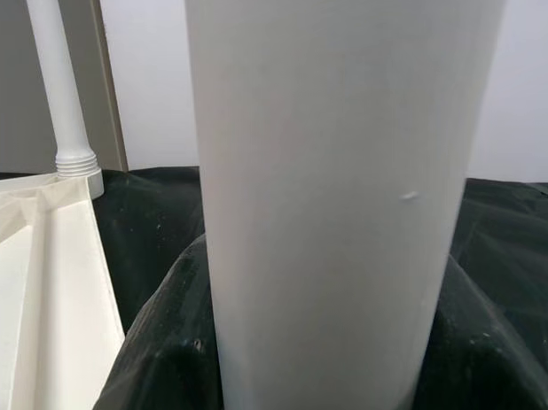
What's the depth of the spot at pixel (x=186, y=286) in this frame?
6.4 cm.
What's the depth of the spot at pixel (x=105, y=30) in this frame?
64.2 cm.
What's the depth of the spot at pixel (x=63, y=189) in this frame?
54.2 cm.
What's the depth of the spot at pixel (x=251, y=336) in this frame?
5.7 cm.
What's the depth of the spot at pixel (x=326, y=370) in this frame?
5.7 cm.
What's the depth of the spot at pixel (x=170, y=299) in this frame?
6.1 cm.
